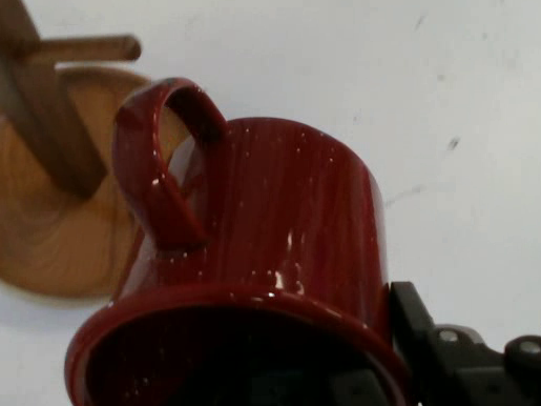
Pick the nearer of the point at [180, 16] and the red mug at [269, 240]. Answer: the red mug at [269, 240]
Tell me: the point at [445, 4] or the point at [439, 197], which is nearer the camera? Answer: the point at [439, 197]
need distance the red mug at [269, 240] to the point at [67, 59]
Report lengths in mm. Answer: 138 mm
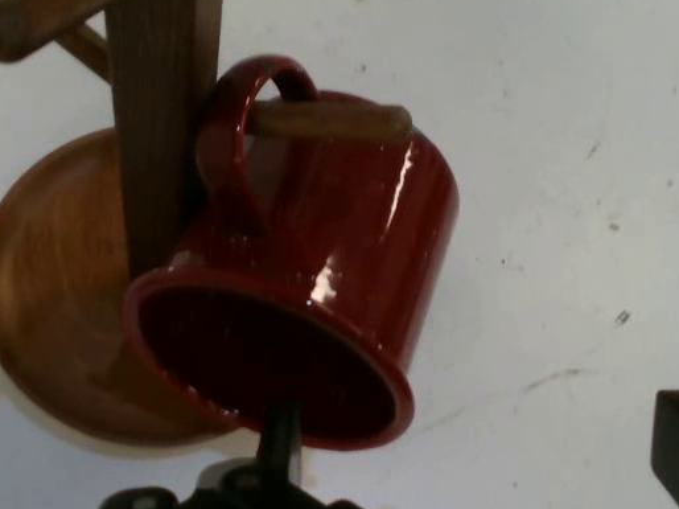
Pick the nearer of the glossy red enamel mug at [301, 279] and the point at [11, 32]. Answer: the point at [11, 32]
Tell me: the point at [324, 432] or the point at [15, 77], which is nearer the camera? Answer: the point at [324, 432]
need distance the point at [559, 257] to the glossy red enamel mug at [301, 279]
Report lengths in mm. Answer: 217 mm
